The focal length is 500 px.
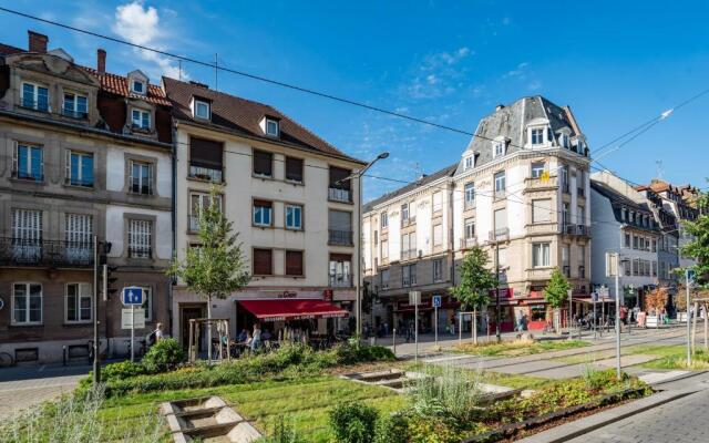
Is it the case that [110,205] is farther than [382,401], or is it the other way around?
[110,205]

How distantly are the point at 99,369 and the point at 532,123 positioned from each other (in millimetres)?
39129

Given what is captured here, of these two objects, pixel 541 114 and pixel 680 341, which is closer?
pixel 680 341

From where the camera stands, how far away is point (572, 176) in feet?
141

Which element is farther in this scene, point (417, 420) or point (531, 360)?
point (531, 360)

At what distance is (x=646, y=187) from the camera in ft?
186

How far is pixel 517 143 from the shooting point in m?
43.7

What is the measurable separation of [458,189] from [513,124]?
771 cm

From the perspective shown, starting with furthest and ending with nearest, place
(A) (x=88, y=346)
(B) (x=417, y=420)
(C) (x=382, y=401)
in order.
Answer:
1. (A) (x=88, y=346)
2. (C) (x=382, y=401)
3. (B) (x=417, y=420)

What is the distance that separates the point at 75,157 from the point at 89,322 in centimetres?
778

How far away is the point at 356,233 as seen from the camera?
113 ft

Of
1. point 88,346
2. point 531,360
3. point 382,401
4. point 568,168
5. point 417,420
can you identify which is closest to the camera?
point 417,420

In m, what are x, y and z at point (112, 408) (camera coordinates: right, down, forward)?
(-5.05, 3.90, 10.47)

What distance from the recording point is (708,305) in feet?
59.4

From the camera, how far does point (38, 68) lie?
22.8 m

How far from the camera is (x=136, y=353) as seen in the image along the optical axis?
23656 mm

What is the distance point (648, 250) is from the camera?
172ft

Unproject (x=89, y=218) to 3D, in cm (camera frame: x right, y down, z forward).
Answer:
(-1262, -13, 2386)

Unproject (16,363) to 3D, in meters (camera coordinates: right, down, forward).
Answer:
(-14.21, 5.98, 21.06)

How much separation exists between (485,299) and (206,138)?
17572mm

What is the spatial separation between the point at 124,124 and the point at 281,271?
1173cm

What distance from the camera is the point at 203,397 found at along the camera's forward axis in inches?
449

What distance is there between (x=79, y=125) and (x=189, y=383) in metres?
16.3
